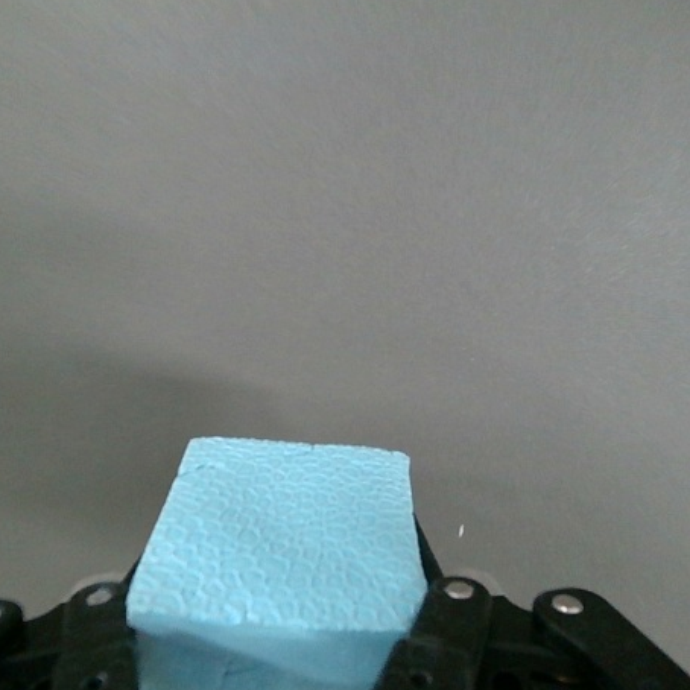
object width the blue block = 5.8 cm
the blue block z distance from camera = 12.3 cm
